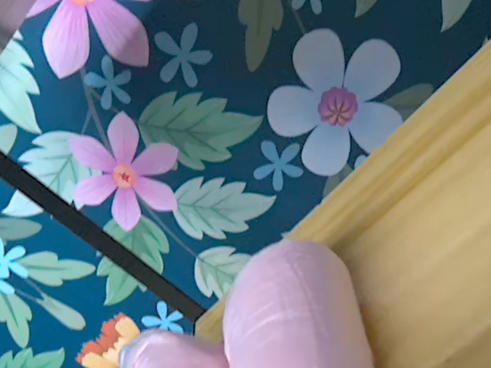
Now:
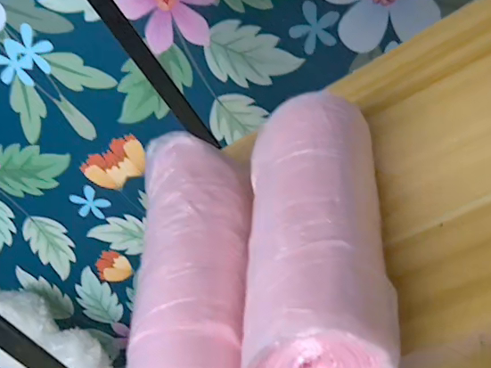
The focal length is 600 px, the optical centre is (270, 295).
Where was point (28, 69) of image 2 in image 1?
[5, 278]
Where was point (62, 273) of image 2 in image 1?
out of view
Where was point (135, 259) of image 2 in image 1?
out of view
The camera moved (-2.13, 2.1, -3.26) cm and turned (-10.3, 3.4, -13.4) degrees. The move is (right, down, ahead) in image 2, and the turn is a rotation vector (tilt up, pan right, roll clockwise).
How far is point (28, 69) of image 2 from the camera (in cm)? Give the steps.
In image 1: (5, 278)
Lens distortion: small, but non-square pixels can throw off triangulation
Depth by eye ≈ 45.3 cm
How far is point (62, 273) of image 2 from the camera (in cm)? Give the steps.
In image 1: out of view, so can't triangulate
Depth by eye ≈ 59.4 cm
